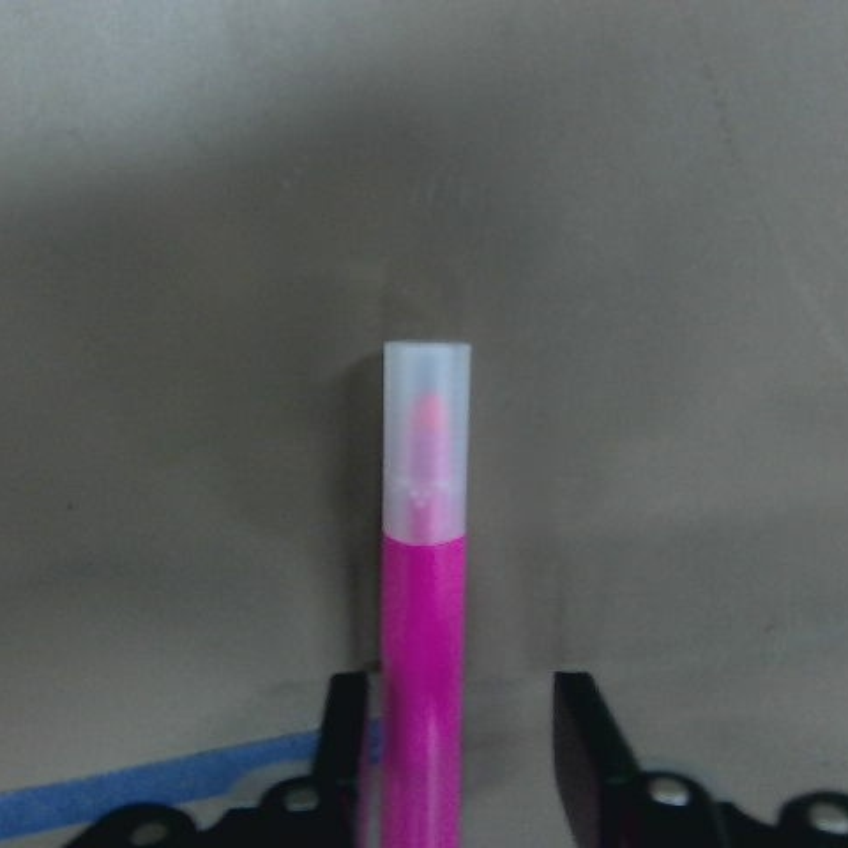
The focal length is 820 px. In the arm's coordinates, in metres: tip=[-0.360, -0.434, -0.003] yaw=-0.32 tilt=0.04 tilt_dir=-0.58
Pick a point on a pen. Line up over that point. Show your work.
Pen: at (424, 371)
Spot straight below the gripper: (460, 721)
Gap right in the picture ≈ -0.006 m
Gap up in the picture ≈ 0.069 m
Picture right, in the arm's axes = (cos(yaw), sin(yaw)) = (cos(-0.32), sin(-0.32)) = (0.949, -0.315)
Picture up, in the arm's axes = (-sin(yaw), cos(yaw)) = (0.315, 0.949)
Move = gap right × picture right + gap up × picture up = -0.006 × (0.949, -0.315) + 0.069 × (0.315, 0.949) = (0.016, 0.067) m
Goal = tip + move = (-0.360, -0.434) + (0.016, 0.067) = (-0.344, -0.367) m
Distance to move = √(0.016² + 0.067²) = 0.069 m
Lined up before moving (within 0.02 m)? 0.069 ≥ 0.02, so no
